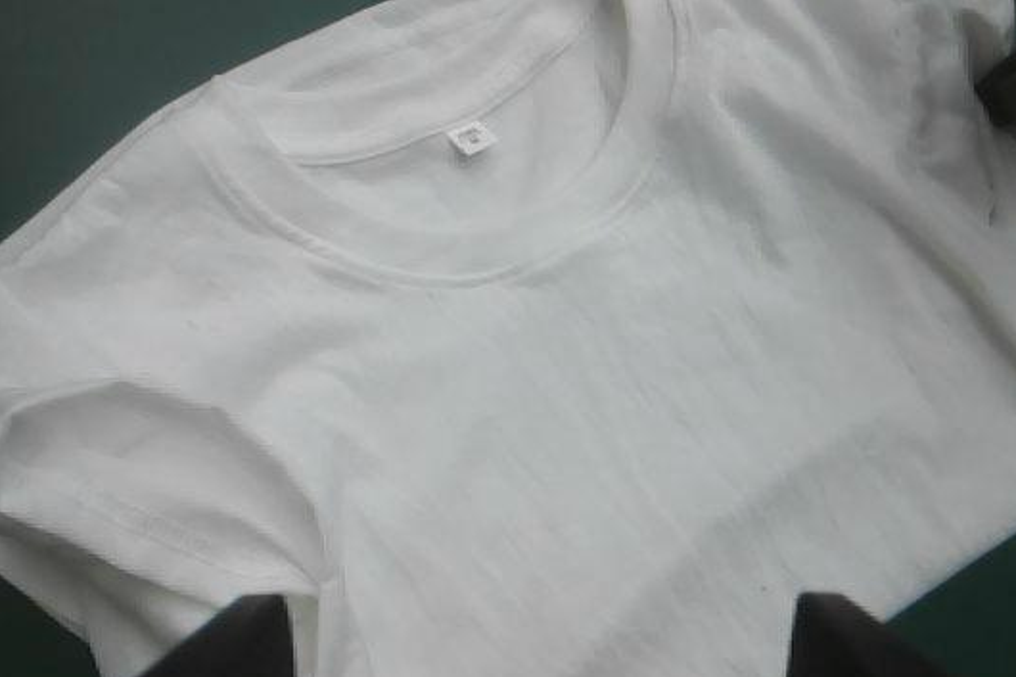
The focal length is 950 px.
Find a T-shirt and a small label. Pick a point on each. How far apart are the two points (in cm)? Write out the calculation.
T-shirt: pixel (537, 338), depth ≈ 35.8 cm
Small label: pixel (474, 137), depth ≈ 36.7 cm
Difference across the image ≈ 8.2 cm
Depth difference = 36.7 − 35.8 = 0.9 cm
Straight-line distance = √(difference across the image² + depth difference²) = √(8.2² + 0.9²) = 8.2 cm
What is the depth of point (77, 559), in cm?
28.7
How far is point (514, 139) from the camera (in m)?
0.37
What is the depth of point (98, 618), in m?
0.30
